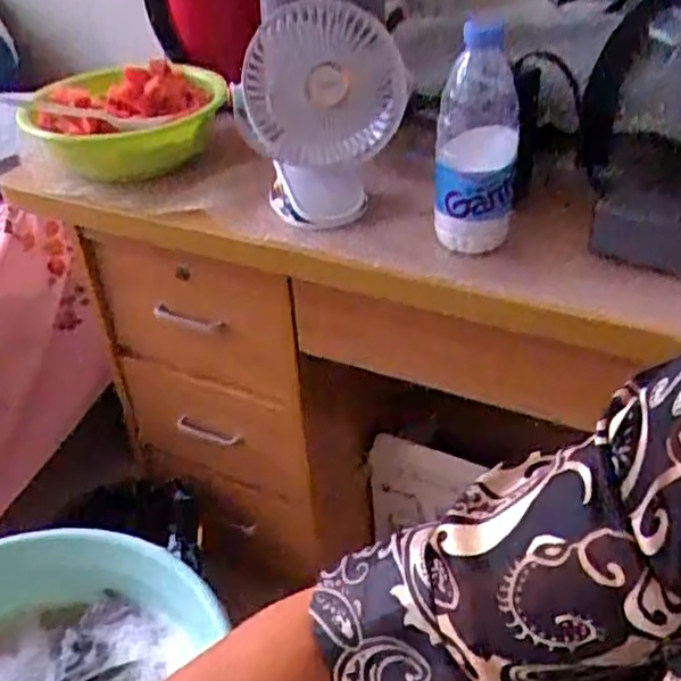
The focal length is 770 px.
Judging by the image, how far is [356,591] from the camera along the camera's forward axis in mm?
351

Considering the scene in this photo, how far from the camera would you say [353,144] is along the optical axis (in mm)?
804

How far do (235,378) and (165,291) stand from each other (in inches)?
7.27

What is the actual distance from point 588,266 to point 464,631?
508 millimetres

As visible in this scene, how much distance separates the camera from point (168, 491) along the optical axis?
1133 millimetres

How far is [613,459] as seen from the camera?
281 mm

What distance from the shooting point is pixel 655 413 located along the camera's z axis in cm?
28.0

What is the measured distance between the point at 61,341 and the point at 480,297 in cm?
80.9

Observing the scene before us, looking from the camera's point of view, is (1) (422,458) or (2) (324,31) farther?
(1) (422,458)

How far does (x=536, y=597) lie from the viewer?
0.955ft

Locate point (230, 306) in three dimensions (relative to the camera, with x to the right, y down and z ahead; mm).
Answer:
(-136, -42, 958)

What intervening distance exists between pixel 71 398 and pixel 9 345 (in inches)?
6.13

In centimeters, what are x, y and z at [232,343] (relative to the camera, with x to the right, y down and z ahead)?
(-14.6, 0.5, 104.5)

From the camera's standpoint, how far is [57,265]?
123.8 cm

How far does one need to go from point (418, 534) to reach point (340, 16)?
28.42 inches

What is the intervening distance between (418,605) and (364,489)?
93.0cm

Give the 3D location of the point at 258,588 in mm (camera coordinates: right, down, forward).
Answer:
(-134, 407, 1269)

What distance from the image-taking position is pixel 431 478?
3.934 ft

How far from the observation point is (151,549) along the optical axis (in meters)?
0.700

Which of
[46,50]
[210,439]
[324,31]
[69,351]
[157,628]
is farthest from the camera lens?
[46,50]

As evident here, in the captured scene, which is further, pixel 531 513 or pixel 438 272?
pixel 438 272

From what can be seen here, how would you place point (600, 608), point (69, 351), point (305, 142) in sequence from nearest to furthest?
point (600, 608)
point (305, 142)
point (69, 351)

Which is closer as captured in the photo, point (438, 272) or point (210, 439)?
point (438, 272)
